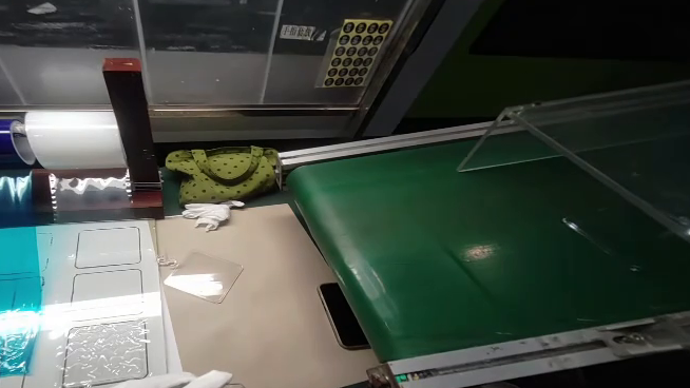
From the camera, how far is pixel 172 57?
0.562 metres

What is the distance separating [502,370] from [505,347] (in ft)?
0.107

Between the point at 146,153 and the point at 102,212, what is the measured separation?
162mm

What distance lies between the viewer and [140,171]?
1.799 ft

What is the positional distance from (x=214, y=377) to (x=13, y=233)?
514 millimetres

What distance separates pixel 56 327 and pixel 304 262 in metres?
0.454

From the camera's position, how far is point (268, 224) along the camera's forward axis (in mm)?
695

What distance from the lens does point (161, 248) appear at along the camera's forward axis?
545 mm

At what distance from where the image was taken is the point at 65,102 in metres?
0.526

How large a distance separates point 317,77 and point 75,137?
473 mm

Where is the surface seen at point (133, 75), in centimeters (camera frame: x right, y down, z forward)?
(-28.4, -21.7, 43.8)

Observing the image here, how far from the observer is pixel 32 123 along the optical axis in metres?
0.417

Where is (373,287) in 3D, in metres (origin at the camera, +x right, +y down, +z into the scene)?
(0.037, 0.153, 0.414)

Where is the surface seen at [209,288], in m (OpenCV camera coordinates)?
(-0.224, 0.210, 0.506)

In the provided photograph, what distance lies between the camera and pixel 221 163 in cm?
73.5

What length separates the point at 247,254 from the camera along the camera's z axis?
0.604 m

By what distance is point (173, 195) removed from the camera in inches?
26.30
